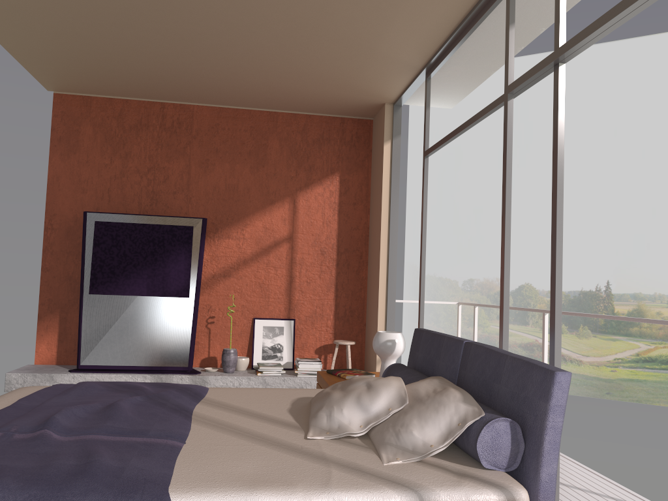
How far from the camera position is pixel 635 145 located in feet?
66.1

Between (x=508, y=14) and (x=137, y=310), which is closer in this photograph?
(x=508, y=14)

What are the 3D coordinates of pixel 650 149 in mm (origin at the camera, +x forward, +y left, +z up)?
(19898, -10871, 3467)

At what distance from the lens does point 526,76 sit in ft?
10.5

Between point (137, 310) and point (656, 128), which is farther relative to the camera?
point (656, 128)

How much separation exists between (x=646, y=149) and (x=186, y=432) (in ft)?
70.1

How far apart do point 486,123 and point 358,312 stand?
60.0 ft

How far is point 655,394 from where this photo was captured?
759 inches

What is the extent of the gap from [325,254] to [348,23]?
2828 millimetres

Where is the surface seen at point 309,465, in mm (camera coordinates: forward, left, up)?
(2027, 86, -753)

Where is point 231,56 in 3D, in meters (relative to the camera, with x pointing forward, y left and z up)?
(5.03, 0.89, 1.69)

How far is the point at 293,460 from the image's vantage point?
6.83 feet

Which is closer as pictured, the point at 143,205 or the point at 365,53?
the point at 365,53

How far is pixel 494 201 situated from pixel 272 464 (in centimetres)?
2165

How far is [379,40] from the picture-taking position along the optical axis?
15.1 ft

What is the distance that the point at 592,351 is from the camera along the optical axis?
801 inches

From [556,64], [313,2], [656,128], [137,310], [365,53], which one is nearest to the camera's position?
[556,64]

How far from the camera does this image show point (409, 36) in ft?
14.8

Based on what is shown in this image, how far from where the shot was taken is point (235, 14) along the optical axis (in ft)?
13.9

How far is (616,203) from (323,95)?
57.5 ft

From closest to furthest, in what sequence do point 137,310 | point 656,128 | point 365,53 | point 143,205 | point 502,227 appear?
point 502,227
point 365,53
point 137,310
point 143,205
point 656,128

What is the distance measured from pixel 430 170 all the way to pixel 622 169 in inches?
281

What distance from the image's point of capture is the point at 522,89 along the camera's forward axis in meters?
3.34
